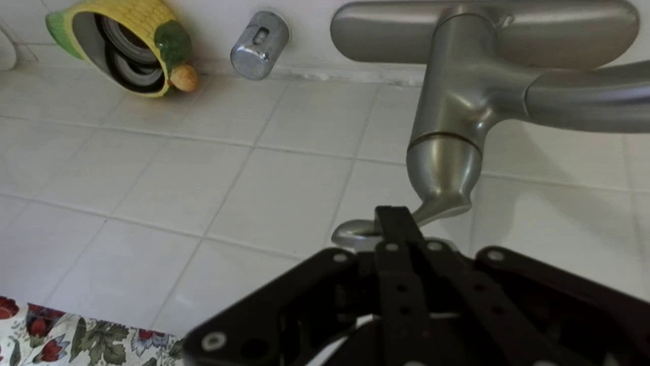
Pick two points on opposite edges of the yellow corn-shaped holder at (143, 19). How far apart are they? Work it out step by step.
Actual span ~ 14.4 cm
Opposite edges: (63, 48), (191, 48)
Span in the image = 191 - 63 = 128 px
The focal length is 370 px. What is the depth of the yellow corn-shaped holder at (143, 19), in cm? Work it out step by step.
Distance = focal length * actual span / span in the image = 370 * 14.4 / 128 = 41.6 cm
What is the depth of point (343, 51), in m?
0.391
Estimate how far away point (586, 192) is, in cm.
29.3
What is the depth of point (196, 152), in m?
0.398
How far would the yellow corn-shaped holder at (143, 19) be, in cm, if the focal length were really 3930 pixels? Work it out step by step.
Distance = focal length * actual span / span in the image = 3930 * 14.4 / 128 = 442.1 cm
